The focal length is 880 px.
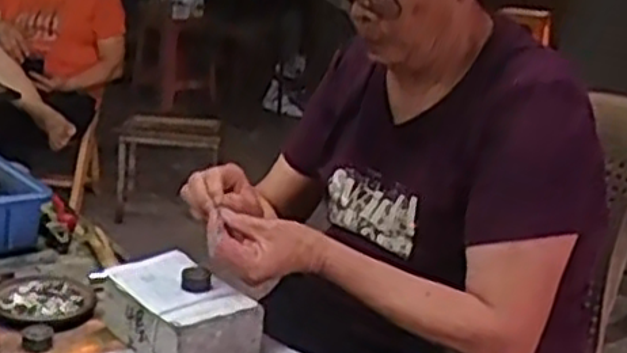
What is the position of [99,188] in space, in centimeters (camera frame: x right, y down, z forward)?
(-63.8, 3.4, 259.7)

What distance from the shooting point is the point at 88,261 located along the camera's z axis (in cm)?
102.1

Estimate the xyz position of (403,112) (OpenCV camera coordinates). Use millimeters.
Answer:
(102, -73, 1020)

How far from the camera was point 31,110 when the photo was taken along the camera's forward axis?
2039 mm

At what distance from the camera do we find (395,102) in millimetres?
1019

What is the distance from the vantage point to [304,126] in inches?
43.38

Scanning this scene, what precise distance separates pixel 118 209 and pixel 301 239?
187.5cm

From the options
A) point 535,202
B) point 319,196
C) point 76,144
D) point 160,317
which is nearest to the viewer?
point 160,317

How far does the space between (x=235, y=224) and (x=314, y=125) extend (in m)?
0.242

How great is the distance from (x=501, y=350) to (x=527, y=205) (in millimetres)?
147

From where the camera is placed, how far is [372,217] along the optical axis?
1004 mm

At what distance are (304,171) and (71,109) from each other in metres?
1.318

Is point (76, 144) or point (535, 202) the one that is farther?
point (76, 144)

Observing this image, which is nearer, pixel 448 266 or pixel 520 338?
pixel 520 338

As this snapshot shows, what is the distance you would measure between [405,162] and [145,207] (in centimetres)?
177.4

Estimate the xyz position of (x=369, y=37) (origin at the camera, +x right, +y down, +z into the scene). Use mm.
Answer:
(57, -143, 919)

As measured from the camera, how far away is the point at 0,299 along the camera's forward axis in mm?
891

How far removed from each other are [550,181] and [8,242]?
0.603 meters

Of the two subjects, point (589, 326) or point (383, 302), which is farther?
point (589, 326)

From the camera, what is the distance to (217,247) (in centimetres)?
84.4

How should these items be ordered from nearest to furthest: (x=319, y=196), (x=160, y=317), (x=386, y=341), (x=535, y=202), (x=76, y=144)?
(x=160, y=317)
(x=535, y=202)
(x=386, y=341)
(x=319, y=196)
(x=76, y=144)

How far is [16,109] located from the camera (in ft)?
6.894

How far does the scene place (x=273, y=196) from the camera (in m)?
1.173
